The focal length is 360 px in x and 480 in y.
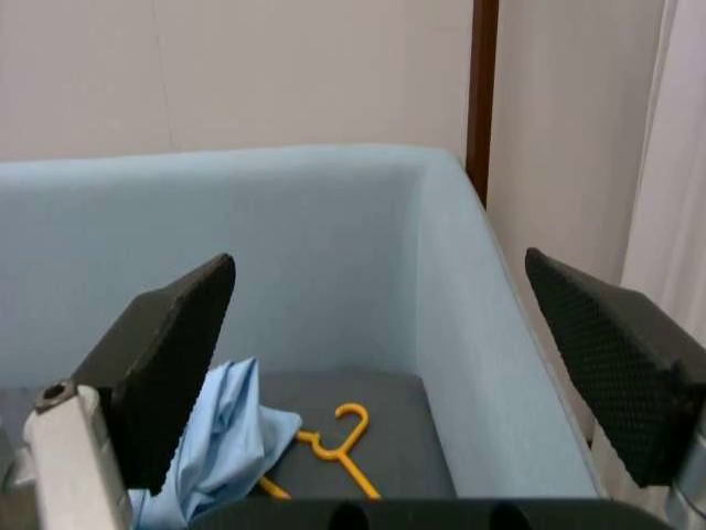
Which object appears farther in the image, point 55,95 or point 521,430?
point 55,95

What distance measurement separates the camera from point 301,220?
2.519 ft

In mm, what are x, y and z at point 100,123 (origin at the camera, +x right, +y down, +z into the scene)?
(-587, -251, 844)

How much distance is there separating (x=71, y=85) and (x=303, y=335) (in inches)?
27.15

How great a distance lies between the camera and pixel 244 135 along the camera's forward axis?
0.85m

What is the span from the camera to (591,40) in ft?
2.66

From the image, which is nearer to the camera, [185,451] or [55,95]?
[185,451]

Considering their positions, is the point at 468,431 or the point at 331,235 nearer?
the point at 468,431

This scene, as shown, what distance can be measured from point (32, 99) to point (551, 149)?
4.030 feet

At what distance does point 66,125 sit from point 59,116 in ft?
0.07

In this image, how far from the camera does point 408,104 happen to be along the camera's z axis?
84.1 cm

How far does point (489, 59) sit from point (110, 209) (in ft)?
2.69

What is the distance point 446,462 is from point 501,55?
0.67 m

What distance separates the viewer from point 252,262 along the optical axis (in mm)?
781

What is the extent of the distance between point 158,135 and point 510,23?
836mm

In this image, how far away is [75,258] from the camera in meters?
0.78

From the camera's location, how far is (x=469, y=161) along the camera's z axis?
767mm

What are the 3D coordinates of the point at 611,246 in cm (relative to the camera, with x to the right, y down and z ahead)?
(68.1, -3.5, 92.3)

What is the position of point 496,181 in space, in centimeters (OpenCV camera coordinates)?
(36.4, -15.4, 88.3)

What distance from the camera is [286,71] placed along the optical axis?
2.699 feet

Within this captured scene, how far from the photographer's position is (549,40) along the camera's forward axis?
81.0 centimetres
